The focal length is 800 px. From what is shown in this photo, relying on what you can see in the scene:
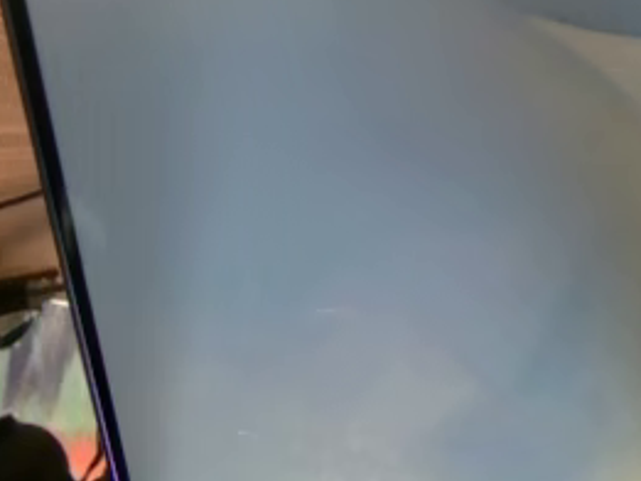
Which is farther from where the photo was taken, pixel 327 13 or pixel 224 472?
pixel 224 472

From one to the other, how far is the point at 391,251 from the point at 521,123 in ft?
0.06

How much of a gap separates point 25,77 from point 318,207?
0.03m

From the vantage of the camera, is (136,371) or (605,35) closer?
(605,35)

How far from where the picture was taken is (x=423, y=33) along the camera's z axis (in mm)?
65

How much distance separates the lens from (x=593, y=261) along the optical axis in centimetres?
7.1

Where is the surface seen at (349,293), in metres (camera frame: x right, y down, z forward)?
(0.003, 0.005, 0.076)

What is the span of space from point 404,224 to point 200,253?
0.02 m

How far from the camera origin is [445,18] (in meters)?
0.06

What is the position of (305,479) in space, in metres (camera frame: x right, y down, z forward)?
(-0.001, 0.025, 0.087)

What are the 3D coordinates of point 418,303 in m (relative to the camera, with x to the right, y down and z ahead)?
(0.009, 0.006, 0.076)

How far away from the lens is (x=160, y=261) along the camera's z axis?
78 millimetres

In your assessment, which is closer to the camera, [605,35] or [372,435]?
[605,35]

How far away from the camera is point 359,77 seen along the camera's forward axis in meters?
0.07

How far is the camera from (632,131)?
0.212 feet

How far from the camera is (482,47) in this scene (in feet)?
0.21

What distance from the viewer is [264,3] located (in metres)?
0.07

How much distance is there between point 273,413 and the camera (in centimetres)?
8.3

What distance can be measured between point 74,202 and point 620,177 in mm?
48
